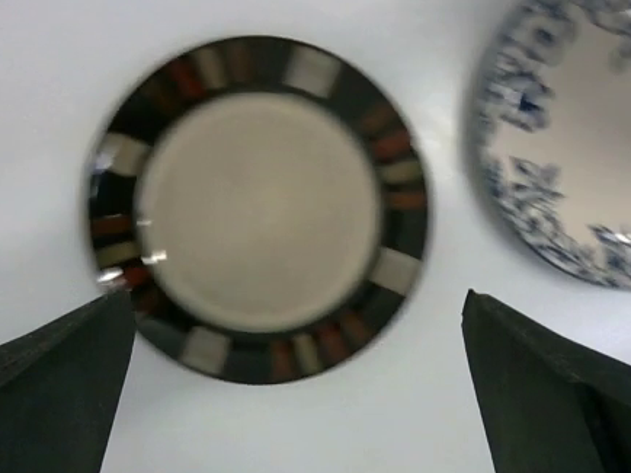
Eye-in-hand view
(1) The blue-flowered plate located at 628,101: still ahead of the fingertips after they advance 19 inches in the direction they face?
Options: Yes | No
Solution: No
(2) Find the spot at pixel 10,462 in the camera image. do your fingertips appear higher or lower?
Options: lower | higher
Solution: higher
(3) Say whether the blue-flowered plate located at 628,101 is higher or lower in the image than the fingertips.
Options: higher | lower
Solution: higher
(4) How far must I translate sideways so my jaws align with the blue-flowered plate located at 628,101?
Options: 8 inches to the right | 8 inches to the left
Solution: 8 inches to the right
